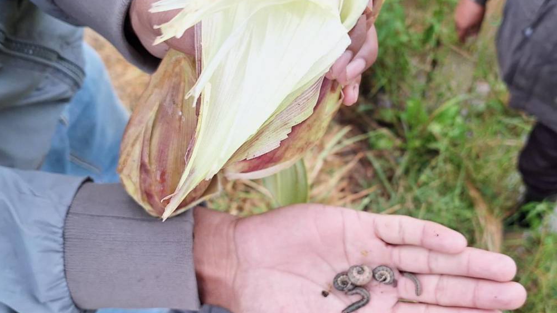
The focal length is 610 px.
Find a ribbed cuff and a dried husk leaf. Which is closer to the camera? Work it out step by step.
Ribbed cuff: at (127, 254), depth ~ 42.9 cm
Dried husk leaf: at (161, 138), depth ~ 38.5 cm
Depths: 38.5 < 42.9
Closer to the camera: dried husk leaf
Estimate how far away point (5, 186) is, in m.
0.389
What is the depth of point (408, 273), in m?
0.486
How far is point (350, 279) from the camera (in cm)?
47.9
